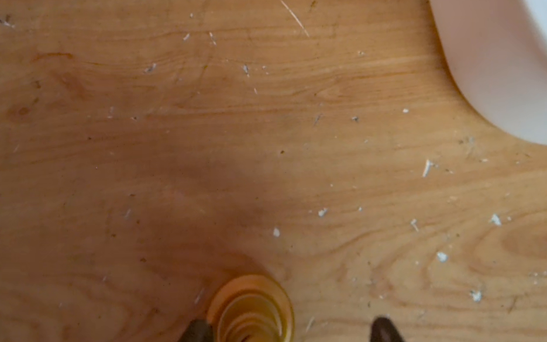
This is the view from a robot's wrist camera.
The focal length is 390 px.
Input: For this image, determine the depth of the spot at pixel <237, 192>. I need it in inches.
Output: 5.8 in.
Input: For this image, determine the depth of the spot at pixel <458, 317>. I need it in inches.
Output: 5.8 in.
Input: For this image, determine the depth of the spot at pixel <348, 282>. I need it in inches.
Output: 5.8 in.
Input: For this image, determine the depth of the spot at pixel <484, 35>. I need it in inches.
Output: 4.5 in.
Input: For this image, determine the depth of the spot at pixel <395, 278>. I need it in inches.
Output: 5.8 in.
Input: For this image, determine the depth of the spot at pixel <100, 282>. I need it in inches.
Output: 5.5 in.
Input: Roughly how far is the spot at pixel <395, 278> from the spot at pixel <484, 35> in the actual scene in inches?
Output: 3.3 in.
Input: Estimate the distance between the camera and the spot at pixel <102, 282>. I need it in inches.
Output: 5.5 in.
